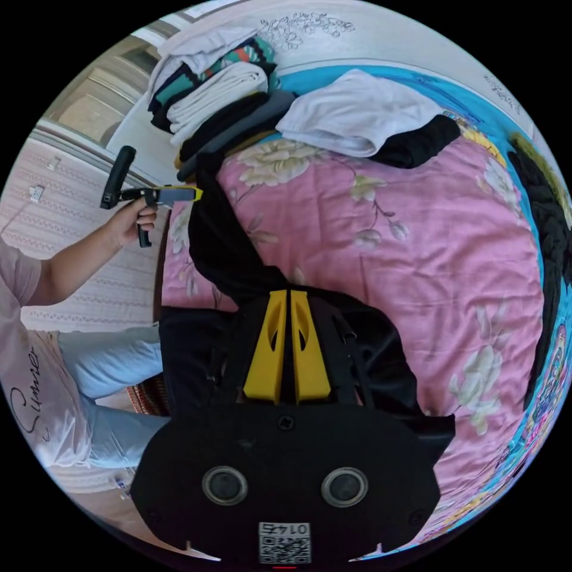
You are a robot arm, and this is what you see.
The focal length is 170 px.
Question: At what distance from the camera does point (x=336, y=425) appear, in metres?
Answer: 0.042

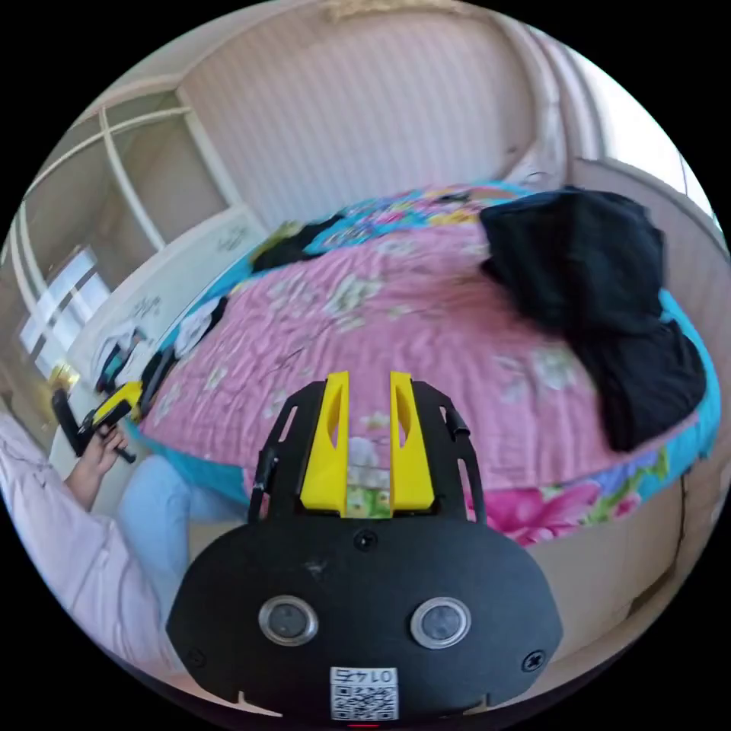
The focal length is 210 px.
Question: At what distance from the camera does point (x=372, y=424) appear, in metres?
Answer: 0.334

